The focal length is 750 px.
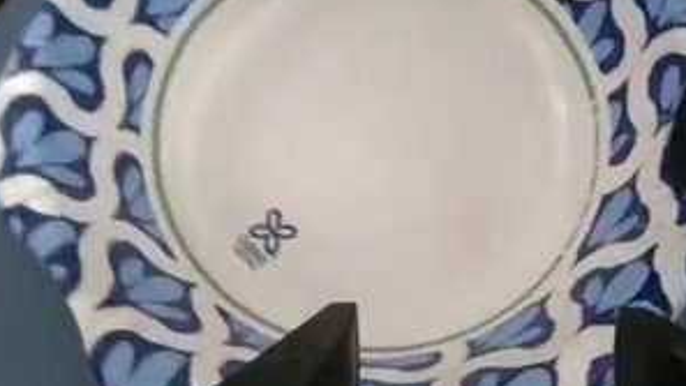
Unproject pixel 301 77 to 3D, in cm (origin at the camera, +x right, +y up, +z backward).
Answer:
(-1.2, 3.5, -23.1)

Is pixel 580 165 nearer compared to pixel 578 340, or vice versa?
pixel 578 340

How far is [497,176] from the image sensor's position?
21.7 centimetres

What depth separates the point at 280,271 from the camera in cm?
20.9

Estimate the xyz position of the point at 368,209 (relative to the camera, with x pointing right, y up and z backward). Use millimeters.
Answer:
(8, -5, -217)

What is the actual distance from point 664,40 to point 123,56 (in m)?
0.148

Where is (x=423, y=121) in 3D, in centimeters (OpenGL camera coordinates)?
(2.5, 2.2, -22.6)

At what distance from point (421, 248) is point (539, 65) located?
69 mm

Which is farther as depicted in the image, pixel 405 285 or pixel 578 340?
pixel 405 285

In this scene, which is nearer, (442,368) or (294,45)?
(442,368)

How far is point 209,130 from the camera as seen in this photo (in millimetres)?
220

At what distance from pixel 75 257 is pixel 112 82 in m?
0.055

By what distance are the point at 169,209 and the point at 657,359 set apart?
0.480 ft

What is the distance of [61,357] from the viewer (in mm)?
211

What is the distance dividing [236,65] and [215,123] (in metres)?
0.020

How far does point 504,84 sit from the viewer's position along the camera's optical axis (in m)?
0.228

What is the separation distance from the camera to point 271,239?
0.213 m

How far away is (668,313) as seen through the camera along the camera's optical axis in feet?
0.534

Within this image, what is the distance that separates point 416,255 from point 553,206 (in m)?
0.042

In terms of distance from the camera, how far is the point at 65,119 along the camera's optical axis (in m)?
0.191

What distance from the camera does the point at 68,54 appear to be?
7.76 inches
